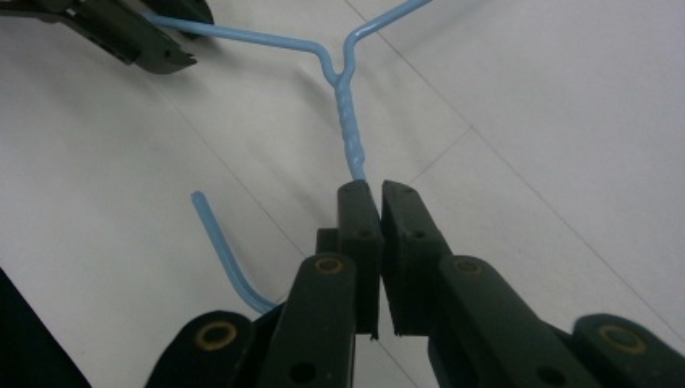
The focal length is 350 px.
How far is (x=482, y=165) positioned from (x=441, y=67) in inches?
1.87

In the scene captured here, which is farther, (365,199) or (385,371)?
(385,371)

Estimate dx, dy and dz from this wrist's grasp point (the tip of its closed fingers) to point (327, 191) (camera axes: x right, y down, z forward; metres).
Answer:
(-0.015, -0.007, 0.042)

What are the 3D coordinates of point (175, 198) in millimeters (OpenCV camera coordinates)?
(-75, 2, 158)

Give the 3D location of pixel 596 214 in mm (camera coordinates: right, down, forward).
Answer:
(107, 9, 147)

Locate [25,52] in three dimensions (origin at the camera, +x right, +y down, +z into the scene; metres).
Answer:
(-0.152, -0.068, 0.168)

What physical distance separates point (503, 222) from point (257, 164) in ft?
0.359

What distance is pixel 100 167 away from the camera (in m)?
0.162

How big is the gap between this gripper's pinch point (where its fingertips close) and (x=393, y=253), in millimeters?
33

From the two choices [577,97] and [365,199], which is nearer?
[365,199]

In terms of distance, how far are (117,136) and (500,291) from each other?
172mm

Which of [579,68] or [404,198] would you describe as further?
[579,68]

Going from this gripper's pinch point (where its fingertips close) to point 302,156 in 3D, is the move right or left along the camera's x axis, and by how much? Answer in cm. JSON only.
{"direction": "left", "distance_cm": 2.6}

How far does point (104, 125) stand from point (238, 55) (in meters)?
0.071

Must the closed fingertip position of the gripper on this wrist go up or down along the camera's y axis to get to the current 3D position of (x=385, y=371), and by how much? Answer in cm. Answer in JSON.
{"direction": "down", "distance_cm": 6.8}

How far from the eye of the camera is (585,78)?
0.152 metres

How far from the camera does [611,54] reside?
152 millimetres

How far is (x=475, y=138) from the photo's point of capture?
153 mm

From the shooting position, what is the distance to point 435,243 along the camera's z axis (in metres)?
0.073

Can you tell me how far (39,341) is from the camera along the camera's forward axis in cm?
16.2

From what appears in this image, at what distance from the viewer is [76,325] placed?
0.511 feet

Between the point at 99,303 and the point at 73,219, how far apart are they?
0.040m

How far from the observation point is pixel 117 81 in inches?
6.47

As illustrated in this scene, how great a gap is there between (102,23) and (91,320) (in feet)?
0.408

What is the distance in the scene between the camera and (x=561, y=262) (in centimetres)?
14.6
